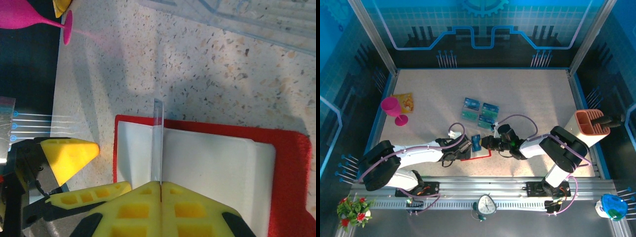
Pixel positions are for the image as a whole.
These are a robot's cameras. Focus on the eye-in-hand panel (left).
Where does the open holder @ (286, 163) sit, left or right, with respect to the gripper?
right
